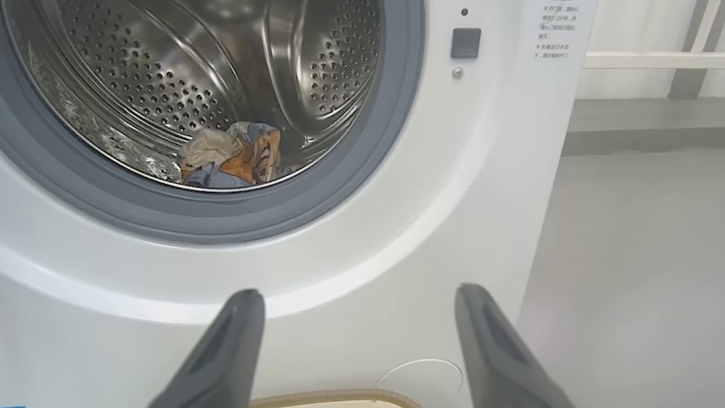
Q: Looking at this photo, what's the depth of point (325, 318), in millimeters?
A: From where the picture was taken, point (325, 318) is about 458 mm away.
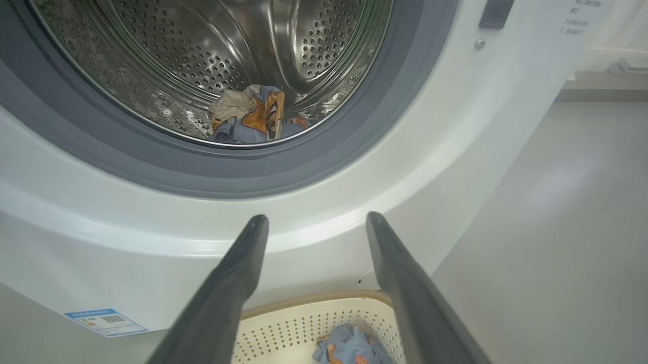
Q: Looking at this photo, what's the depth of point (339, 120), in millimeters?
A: From where the picture was taken, point (339, 120) is about 247 mm away.
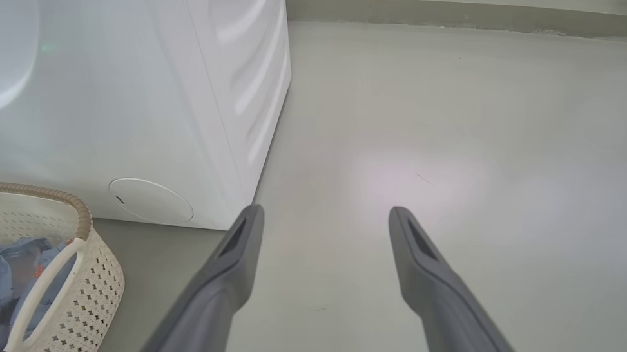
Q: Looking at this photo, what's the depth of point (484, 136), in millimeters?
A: From where the picture was taken, point (484, 136) is about 578 mm away.
